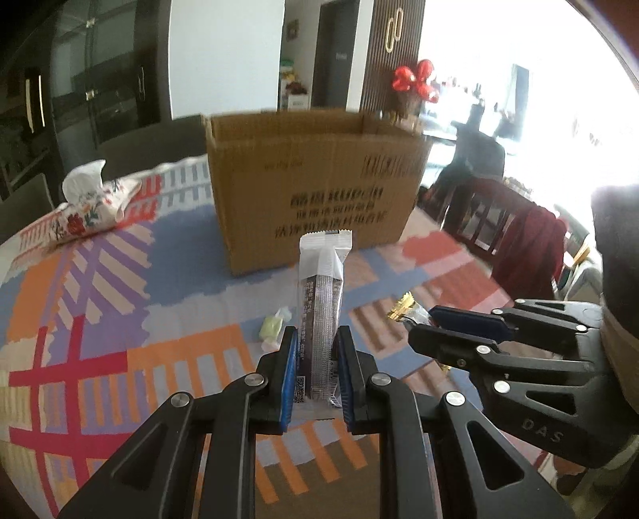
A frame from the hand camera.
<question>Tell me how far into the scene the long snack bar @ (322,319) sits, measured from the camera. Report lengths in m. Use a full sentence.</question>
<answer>The long snack bar @ (322,319) appears at a camera distance of 0.115 metres.</answer>
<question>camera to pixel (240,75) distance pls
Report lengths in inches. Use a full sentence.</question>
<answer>From the lens, pixel (240,75) is about 37.2 inches away.</answer>
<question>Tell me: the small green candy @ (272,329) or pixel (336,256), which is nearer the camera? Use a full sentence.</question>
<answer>The nearer to the camera, of the small green candy @ (272,329) and pixel (336,256), is pixel (336,256).</answer>
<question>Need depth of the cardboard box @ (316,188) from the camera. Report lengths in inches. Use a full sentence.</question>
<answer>The cardboard box @ (316,188) lies at roughly 8.6 inches from the camera.</answer>
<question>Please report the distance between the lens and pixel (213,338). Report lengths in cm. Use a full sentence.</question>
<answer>Pixel (213,338) appears at a camera distance of 21.2 centimetres.</answer>
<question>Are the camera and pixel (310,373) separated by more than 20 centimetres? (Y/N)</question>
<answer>N</answer>
